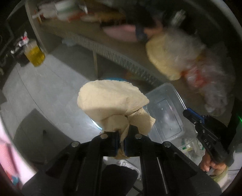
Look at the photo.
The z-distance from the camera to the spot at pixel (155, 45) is 286 millimetres.
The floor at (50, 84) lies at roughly 575 millimetres from the camera.
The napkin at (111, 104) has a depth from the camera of 99 millimetres.
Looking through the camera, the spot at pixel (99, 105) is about 98 millimetres away.
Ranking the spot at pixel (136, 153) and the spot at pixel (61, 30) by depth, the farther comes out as the spot at pixel (61, 30).
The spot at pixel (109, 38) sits 323 millimetres from the camera.
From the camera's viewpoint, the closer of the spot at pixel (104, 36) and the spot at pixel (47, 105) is the spot at pixel (104, 36).
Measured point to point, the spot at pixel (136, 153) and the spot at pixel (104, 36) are 403 millimetres apart.
